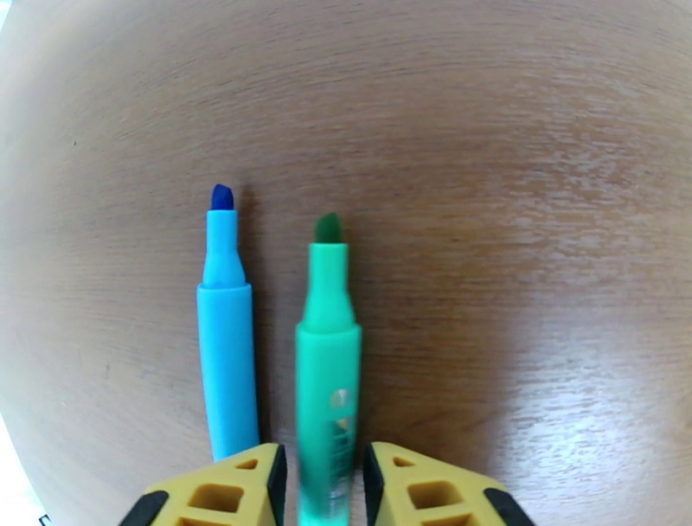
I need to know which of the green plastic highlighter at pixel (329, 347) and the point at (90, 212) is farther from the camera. The point at (90, 212) is the more distant one.
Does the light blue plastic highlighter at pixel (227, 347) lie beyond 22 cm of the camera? No.
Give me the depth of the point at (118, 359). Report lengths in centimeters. 12.3 cm from the camera.
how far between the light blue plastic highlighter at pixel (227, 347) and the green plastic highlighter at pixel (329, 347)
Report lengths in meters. That's roughly 0.028 m.
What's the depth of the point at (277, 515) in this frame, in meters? I'd say 0.069 m.
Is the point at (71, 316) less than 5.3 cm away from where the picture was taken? No.
